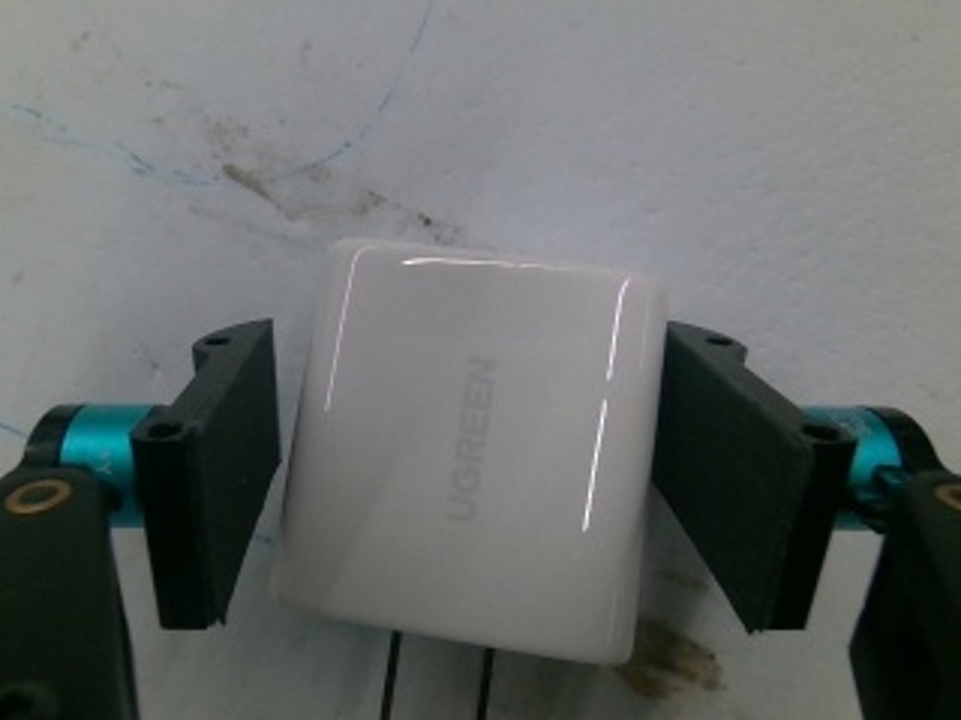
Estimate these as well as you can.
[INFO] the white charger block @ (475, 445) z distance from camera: 8.0 centimeters.
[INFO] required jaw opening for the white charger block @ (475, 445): 4.3 centimeters.
